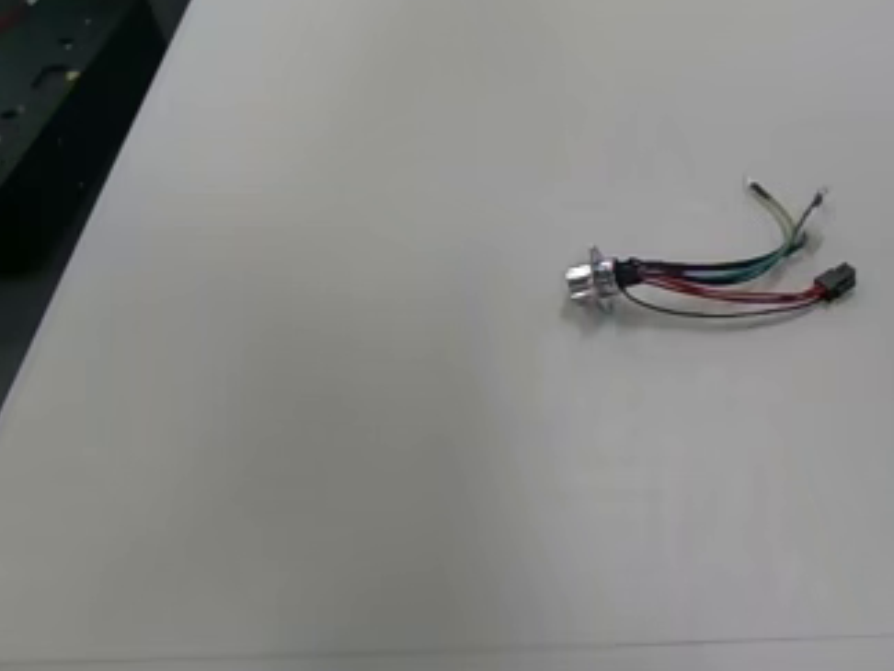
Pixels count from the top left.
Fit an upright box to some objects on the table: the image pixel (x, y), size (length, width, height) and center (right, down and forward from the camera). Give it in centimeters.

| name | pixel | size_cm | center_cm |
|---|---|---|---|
| wire harness with connector | [713, 291] | [16.9, 6.8, 2.5] | [15.9, -4.5, 65.2] |

